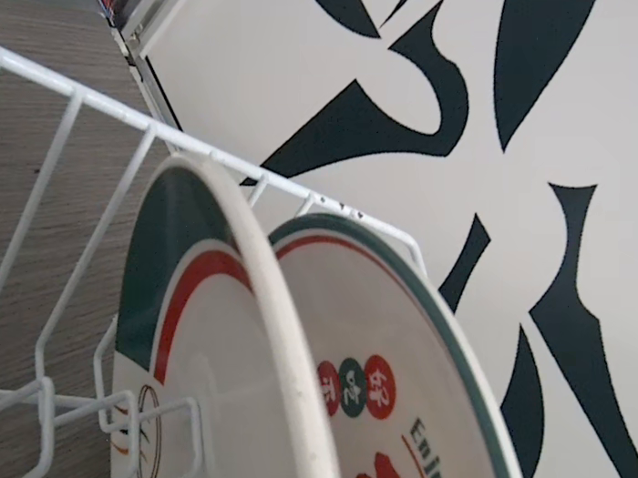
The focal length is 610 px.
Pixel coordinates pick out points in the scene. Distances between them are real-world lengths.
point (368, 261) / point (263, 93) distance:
0.282 m
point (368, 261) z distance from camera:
0.173 m
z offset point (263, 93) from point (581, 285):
0.094 m
